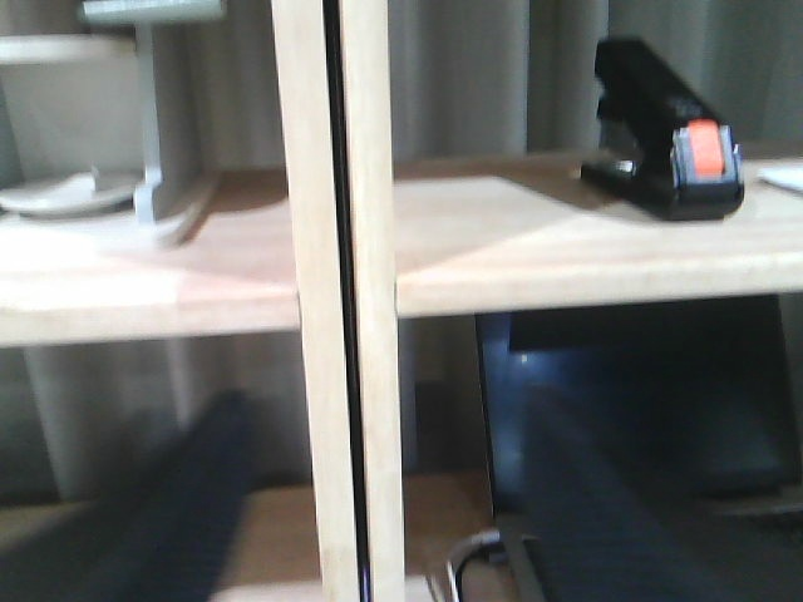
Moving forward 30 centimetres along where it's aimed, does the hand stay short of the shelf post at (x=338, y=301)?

no

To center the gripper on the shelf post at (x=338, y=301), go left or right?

That's left.

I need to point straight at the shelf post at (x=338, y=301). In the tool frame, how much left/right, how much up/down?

You'd move 1.8 centimetres to the left and 3.6 centimetres down.

